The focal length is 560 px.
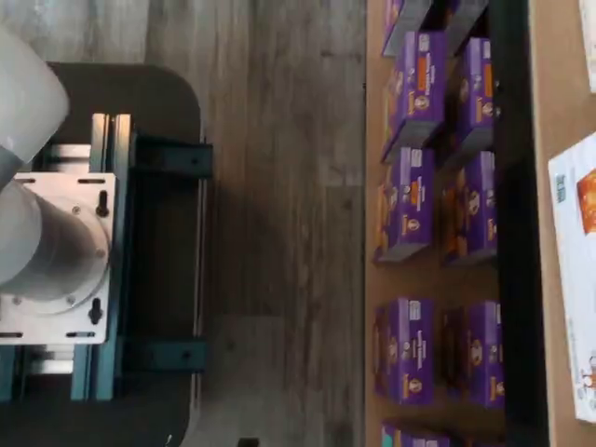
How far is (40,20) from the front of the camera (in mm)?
1108

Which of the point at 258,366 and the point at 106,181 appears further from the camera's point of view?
the point at 258,366

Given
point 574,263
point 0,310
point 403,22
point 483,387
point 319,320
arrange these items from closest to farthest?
point 574,263
point 0,310
point 483,387
point 403,22
point 319,320

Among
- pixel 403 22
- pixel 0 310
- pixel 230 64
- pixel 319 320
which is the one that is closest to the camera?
pixel 0 310

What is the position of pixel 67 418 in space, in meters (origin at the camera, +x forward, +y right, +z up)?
(0.652, -0.275, -0.213)

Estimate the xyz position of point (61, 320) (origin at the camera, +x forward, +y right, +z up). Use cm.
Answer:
(60.6, -26.2, -9.3)

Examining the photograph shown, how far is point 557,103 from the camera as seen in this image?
1.099 feet

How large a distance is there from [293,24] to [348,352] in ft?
2.152

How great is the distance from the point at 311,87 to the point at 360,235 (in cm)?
31.2

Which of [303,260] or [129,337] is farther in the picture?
[303,260]

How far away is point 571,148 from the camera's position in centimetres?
30.2

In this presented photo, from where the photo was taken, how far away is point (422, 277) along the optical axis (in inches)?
38.33

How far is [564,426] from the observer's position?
300mm

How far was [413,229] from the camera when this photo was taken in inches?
30.84

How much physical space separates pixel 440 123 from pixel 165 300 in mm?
459

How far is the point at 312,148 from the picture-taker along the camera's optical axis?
1090 millimetres

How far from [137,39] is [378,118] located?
1.651 feet

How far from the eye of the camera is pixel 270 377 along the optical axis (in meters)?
1.002

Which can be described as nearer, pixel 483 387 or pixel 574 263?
pixel 574 263

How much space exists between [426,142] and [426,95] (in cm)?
10.0

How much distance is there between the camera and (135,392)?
664 mm

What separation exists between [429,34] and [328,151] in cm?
32.1

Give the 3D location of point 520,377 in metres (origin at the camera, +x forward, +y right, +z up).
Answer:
(0.344, 0.130, -0.088)
